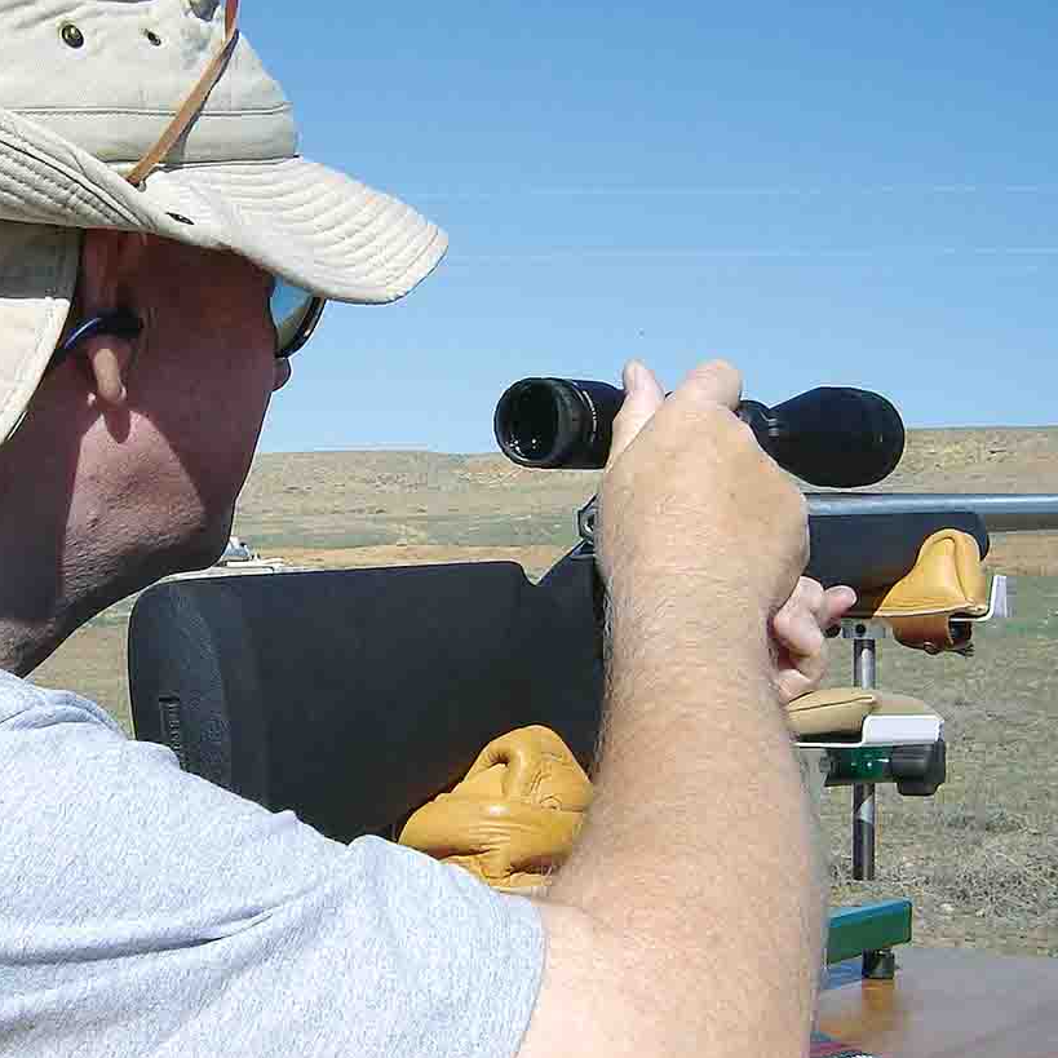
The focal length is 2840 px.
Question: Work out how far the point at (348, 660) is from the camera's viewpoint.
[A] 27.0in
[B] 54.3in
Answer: [B] 54.3in

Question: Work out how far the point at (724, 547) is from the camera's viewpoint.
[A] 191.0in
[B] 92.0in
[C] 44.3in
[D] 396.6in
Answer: [C] 44.3in

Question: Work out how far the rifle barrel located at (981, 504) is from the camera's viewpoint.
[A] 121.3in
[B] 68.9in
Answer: [B] 68.9in

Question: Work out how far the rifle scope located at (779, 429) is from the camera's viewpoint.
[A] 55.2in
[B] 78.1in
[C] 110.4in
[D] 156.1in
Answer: [A] 55.2in

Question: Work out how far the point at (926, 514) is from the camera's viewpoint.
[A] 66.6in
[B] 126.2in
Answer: [A] 66.6in

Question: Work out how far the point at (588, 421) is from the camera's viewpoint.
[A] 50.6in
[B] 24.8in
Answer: [A] 50.6in

